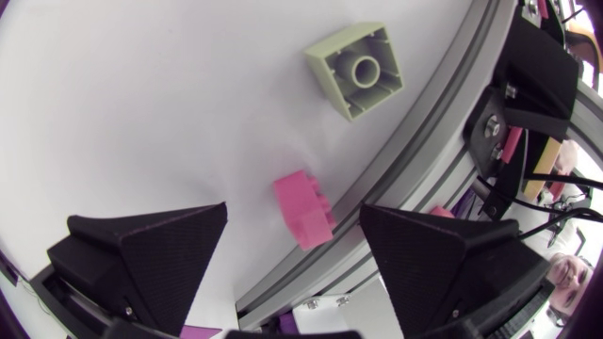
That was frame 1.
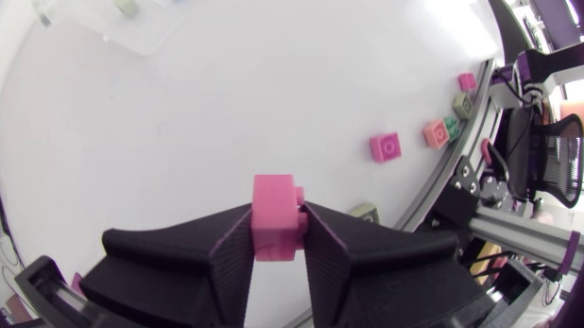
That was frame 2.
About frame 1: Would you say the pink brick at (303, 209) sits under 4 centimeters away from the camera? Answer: nope
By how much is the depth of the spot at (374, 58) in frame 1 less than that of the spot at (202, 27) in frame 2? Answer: 12.3 centimeters
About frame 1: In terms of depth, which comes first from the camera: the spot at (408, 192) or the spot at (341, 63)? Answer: the spot at (341, 63)
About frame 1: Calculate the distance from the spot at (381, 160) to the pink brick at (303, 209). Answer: 6.2 centimeters
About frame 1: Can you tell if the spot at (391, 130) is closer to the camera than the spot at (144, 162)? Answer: nope
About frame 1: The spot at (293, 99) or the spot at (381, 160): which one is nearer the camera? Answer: the spot at (293, 99)
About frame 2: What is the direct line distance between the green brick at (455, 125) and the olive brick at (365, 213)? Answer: 20.2 centimeters
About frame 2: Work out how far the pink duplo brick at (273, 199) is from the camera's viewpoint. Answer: 9.1 centimeters
